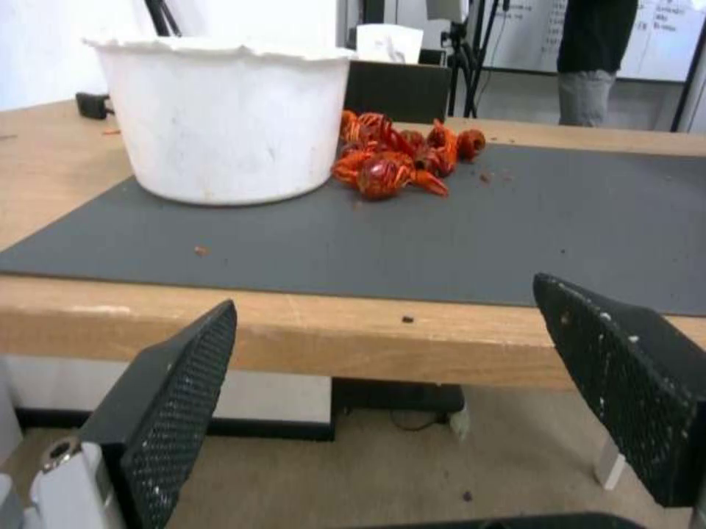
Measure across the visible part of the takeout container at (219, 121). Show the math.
True size ≈ 17.3 cm
Edges: (115, 113), (337, 131)
Size in the image = √((337 − 115)² + (131 − 113)²) = 223 px
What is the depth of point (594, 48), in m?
1.748
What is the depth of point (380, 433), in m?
1.157
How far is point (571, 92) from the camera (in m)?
1.869
